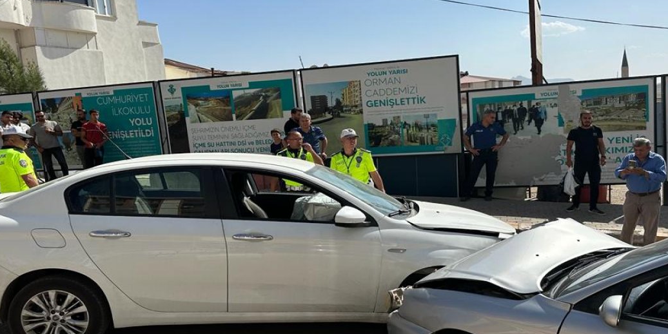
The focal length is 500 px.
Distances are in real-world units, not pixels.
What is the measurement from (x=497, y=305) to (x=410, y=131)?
23.0ft

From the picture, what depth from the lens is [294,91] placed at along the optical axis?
9.92m

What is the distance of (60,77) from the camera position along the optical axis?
33153 millimetres

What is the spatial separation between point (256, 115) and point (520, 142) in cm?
513

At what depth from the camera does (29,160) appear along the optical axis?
5635mm

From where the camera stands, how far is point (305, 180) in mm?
3857

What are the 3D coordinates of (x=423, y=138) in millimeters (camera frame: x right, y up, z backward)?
(1681, 538, -9405)

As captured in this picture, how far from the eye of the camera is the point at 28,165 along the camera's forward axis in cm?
552

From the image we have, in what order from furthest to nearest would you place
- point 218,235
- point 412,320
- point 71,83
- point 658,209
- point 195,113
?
point 71,83, point 195,113, point 658,209, point 218,235, point 412,320

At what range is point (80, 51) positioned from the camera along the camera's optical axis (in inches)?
1345

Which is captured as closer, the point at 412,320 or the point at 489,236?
the point at 412,320

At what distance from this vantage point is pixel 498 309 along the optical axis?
8.41 ft

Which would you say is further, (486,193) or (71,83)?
(71,83)

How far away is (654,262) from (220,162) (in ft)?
9.58

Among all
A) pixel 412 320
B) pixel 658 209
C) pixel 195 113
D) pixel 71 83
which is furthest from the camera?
pixel 71 83

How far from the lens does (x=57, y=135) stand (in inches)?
450

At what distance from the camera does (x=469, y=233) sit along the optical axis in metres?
3.76

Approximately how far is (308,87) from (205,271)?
6600mm

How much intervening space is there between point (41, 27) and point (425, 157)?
31526mm

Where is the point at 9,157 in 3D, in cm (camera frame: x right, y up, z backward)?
(-338, 10, -542)

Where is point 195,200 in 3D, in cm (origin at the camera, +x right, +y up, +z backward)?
(-103, -25, -381)

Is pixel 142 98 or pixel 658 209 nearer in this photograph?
pixel 658 209

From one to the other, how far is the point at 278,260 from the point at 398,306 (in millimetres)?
921
